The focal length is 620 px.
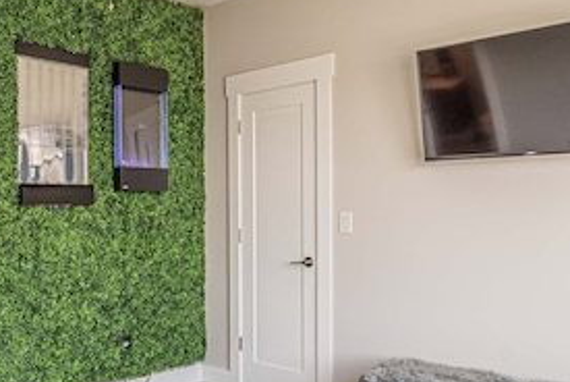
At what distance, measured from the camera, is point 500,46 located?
3.52m

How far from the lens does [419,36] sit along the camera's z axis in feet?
12.9

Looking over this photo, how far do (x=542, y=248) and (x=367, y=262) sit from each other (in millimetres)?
970

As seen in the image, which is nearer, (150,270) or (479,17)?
(479,17)

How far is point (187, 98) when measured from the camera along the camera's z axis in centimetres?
484

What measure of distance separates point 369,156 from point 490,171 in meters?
0.71

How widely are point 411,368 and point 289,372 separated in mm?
1088

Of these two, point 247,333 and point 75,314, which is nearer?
point 75,314

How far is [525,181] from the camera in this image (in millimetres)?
3592

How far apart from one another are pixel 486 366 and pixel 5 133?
119 inches

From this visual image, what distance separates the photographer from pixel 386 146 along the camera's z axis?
160 inches

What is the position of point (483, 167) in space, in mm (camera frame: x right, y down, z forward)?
(1025, -119, 3718)

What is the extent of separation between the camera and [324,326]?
4247mm

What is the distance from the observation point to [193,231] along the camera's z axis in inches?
191

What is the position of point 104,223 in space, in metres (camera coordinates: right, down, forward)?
(-1.24, 0.22, 4.09)

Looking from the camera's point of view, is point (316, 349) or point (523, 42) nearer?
point (523, 42)

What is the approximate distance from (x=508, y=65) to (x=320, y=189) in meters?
1.33

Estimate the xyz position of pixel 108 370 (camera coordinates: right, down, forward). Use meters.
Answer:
(-1.22, 1.25, 4.10)

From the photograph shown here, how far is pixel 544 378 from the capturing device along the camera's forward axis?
351cm

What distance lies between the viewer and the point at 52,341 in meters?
3.71

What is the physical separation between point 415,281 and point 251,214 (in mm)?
1291
